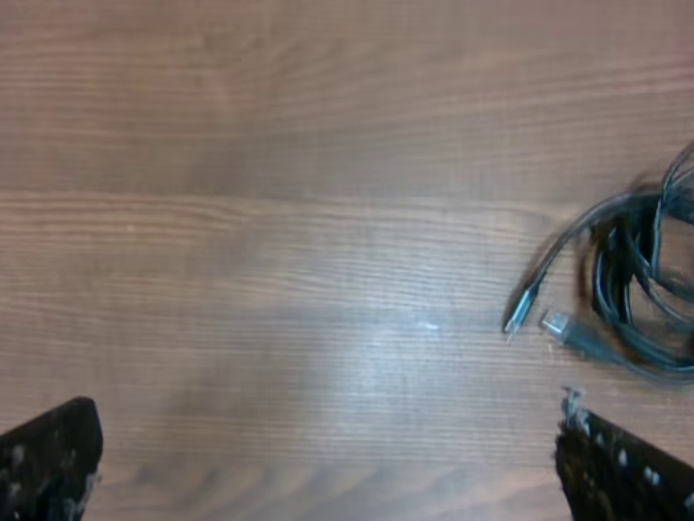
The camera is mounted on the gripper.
Under 500 millimeters from the camera, the surface at (188, 418)?
Answer:
yep
Farther one, the surface at (521, 138) or the surface at (499, 394)?
Answer:
the surface at (521, 138)
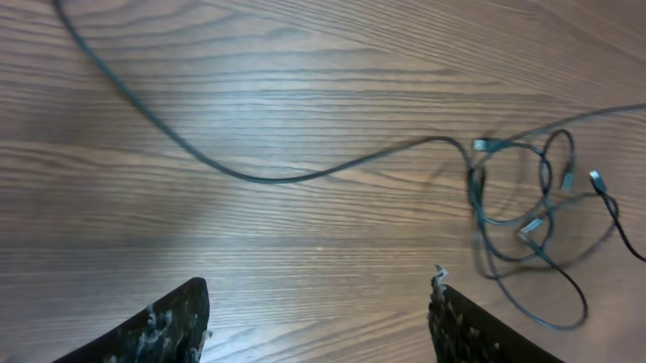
Under 100 millimeters from the camera, the surface at (352, 87)?
Answer:
nope
Farther one, the surface at (359, 335) or the surface at (591, 271)?
Answer:
the surface at (591, 271)
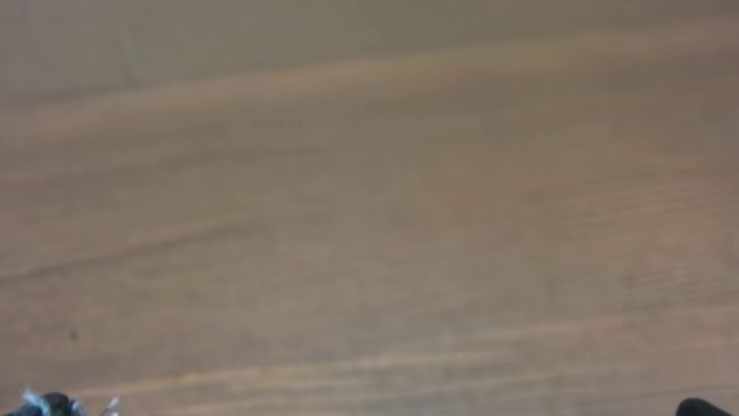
Under 100 millimeters from the camera, the surface at (174, 329)?
Answer:
nope
Farther one, the surface at (473, 192) or the surface at (44, 331)?
Answer:
the surface at (473, 192)
